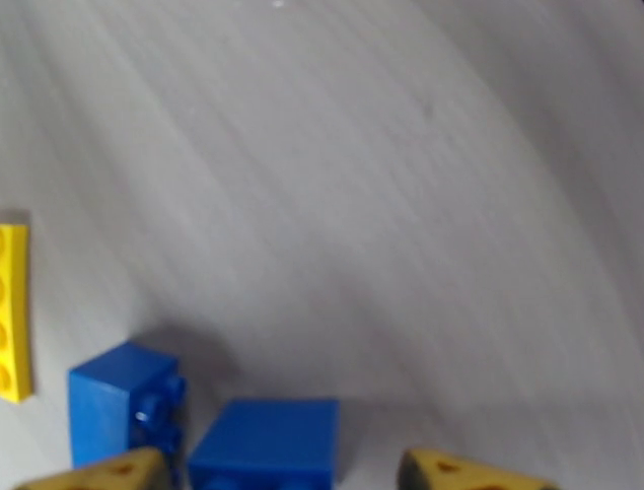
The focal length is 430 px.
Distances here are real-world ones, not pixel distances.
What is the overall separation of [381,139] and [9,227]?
0.121m

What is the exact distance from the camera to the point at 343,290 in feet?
0.372

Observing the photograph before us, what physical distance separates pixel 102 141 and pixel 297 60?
0.064 m

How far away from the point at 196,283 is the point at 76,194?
0.164 ft

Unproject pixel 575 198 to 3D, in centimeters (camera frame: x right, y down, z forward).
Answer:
(7.6, -1.4, 10.8)

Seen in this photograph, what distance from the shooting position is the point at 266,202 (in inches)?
4.48

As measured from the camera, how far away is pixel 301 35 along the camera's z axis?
0.365 ft

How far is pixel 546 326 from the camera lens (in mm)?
110

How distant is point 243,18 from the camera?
112 millimetres

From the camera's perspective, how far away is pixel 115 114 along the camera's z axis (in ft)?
0.379

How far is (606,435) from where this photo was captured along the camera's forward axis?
0.109 metres

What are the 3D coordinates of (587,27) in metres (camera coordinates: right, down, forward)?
(0.092, -0.074, 0.104)

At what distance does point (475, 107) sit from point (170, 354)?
0.113 meters

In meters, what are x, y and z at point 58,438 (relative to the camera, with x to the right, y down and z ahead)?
(-0.097, 0.072, 0.122)

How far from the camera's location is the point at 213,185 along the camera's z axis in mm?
114

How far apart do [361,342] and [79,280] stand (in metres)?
0.089

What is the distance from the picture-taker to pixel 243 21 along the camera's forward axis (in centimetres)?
11.2

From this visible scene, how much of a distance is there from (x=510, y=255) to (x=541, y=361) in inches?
1.34
